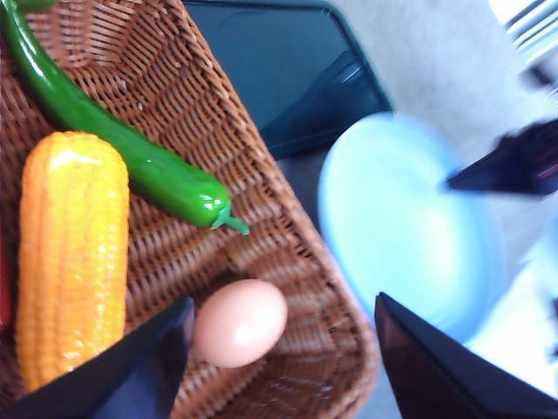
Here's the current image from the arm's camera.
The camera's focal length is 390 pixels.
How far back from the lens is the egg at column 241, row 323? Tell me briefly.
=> It's roughly 212 millimetres from the lens.
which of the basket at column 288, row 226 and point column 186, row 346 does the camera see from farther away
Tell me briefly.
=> That would be the basket at column 288, row 226.
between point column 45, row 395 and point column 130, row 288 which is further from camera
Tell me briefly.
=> The more distant is point column 130, row 288.
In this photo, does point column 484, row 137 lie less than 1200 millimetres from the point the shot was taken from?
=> Yes
